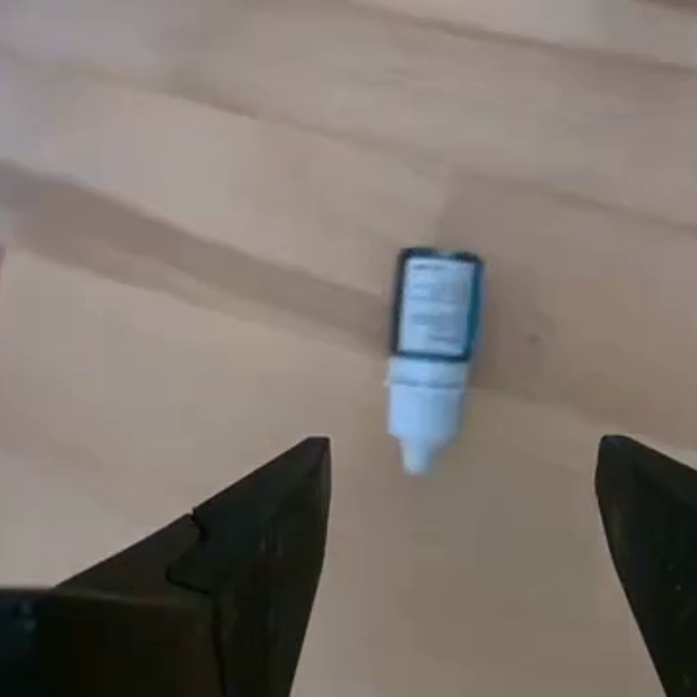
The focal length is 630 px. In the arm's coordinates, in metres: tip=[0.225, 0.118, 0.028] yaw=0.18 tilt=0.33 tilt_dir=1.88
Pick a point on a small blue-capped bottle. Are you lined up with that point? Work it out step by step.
Small blue-capped bottle: at (440, 283)
Spot straight below the gripper: (439, 439)
Error right in the picture ≈ 0.000 m
Error up in the picture ≈ 0.034 m
Picture right, in the arm's axes = (cos(yaw), sin(yaw)) = (cos(0.18), sin(0.18)) = (0.984, 0.179)
Picture up, in the arm's axes = (-sin(yaw), cos(yaw)) = (-0.179, 0.984)
Move = error right · picture right + error up · picture up = 0.000 · (0.984, 0.179) + 0.034 · (-0.179, 0.984) = (-0.006, 0.033) m
New position = tip + move = (0.225, 0.118) + (-0.006, 0.033) = (0.219, 0.151) m
Distance to move = √((-0.006)² + 0.033²) = 0.034 m
Lined up (within 0.02 m)? 0.034 ≥ 0.02, so no
